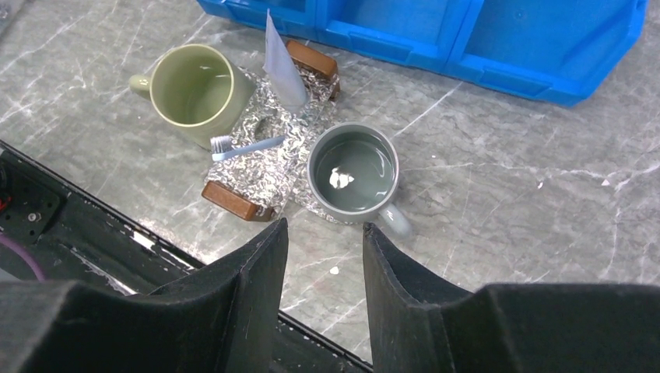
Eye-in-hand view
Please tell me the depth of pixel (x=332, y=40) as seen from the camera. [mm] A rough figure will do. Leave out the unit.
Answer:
395
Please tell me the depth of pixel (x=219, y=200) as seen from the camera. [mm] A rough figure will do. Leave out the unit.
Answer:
341
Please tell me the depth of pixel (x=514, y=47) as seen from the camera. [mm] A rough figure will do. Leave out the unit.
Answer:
417
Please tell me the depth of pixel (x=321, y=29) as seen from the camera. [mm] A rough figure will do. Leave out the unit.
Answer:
379
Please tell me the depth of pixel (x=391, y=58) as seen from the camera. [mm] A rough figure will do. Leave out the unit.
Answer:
402
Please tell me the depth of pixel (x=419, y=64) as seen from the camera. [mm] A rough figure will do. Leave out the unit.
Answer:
397
